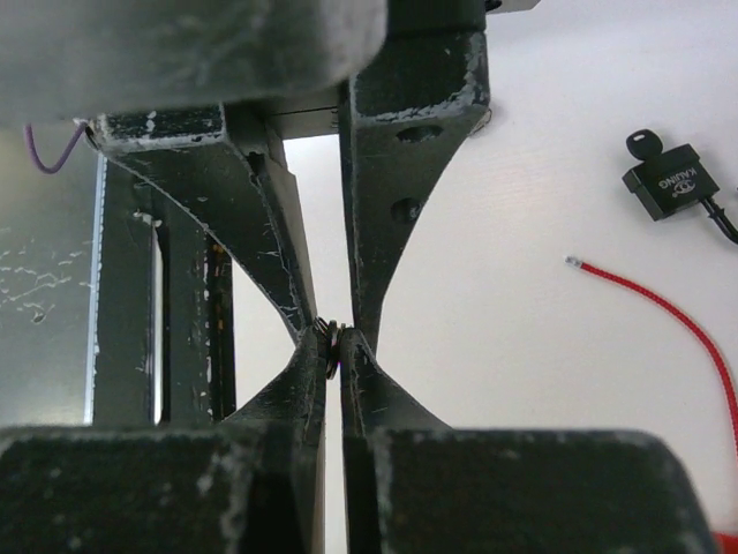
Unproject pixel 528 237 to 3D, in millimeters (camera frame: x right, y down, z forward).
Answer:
(141, -35, 452)

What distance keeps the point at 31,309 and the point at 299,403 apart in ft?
1.75

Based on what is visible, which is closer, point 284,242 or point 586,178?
point 284,242

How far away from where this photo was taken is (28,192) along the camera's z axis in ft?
1.79

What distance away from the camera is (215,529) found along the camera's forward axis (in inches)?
1.20

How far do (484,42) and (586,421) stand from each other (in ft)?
1.27

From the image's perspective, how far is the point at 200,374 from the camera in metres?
0.45

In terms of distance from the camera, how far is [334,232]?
1.574 feet

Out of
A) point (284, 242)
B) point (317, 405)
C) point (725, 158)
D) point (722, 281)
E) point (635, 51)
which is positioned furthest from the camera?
point (635, 51)

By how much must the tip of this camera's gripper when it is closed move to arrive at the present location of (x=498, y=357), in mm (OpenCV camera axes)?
(118, 49, 274)

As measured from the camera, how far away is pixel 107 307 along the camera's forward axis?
0.48m

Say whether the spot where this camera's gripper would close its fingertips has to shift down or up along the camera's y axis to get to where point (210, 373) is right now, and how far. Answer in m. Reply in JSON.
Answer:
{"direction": "down", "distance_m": 0.071}

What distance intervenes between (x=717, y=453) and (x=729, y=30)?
0.39 meters

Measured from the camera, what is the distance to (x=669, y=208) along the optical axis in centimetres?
42.1

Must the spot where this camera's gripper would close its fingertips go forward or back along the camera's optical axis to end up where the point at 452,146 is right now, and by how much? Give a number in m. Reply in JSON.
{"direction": "back", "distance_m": 0.060}

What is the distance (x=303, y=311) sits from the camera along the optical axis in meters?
0.15

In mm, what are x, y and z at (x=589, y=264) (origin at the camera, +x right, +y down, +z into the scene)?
(188, -10, 437)

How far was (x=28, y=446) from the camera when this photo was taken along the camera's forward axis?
0.03 m

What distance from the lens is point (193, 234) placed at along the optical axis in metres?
0.50

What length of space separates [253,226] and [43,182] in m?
0.56

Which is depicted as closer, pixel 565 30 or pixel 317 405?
pixel 317 405

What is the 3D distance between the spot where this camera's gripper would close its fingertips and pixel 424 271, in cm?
31.3

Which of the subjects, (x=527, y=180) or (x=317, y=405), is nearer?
(x=317, y=405)

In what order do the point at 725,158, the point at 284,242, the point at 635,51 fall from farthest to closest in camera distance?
the point at 635,51 > the point at 725,158 > the point at 284,242

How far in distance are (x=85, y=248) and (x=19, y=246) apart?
0.09 meters

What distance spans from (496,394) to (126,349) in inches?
13.56

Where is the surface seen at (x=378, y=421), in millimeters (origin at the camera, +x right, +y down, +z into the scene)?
(1, 23, 80)
